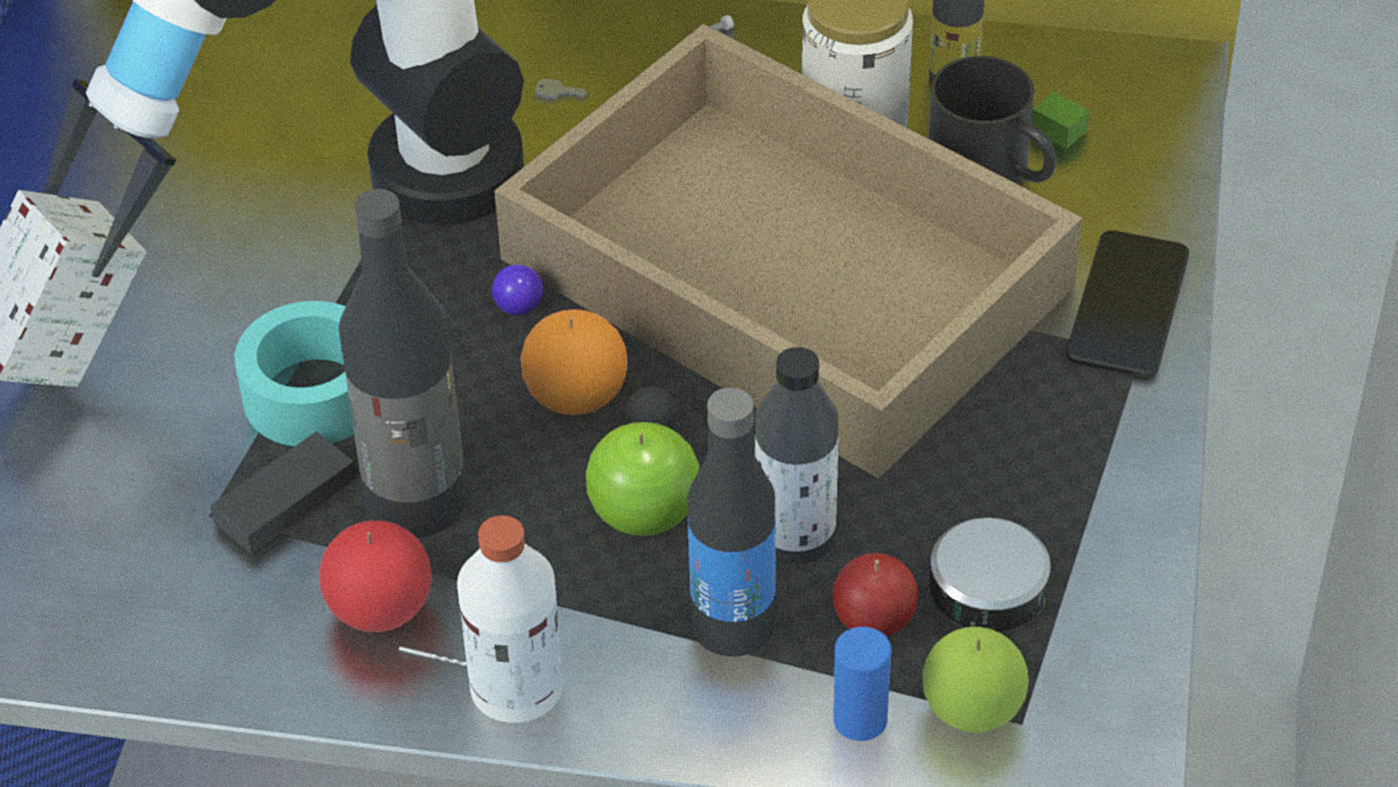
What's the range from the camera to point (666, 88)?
7.8 ft
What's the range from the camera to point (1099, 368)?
7.3 ft
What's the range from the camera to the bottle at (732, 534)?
6.4 ft
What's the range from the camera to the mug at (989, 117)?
7.9 ft
